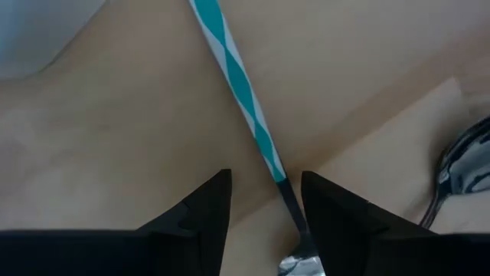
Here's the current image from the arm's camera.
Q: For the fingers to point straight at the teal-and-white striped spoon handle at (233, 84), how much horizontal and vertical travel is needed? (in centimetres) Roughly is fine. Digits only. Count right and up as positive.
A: [-2, +4]
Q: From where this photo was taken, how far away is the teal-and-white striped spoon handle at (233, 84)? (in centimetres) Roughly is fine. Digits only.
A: 10
